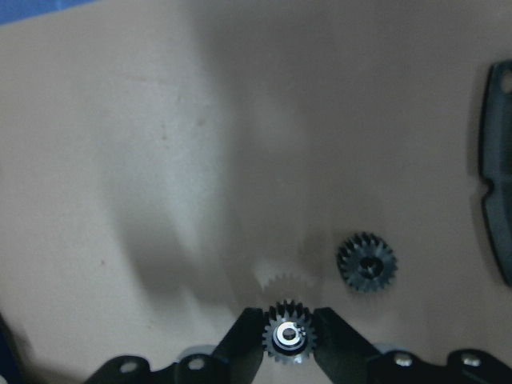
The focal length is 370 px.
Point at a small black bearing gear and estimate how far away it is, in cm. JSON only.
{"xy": [366, 260], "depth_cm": 14.5}
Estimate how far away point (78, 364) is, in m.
0.16
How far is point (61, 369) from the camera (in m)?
0.16
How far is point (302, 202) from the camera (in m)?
0.15
